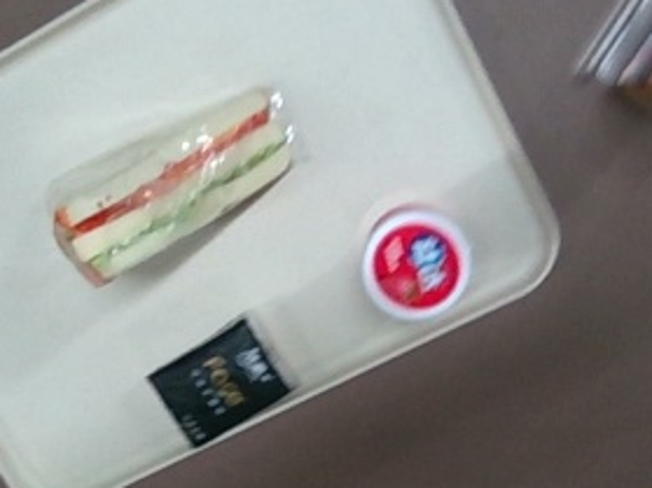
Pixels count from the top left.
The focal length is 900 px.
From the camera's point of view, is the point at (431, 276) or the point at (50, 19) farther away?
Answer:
the point at (50, 19)
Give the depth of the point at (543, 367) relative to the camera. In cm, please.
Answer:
approx. 54.4 centimetres
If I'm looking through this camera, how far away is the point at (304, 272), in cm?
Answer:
approx. 54.6 centimetres
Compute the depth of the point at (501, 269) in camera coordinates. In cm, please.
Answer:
approx. 53.8 centimetres
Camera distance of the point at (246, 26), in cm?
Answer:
approx. 53.1 centimetres
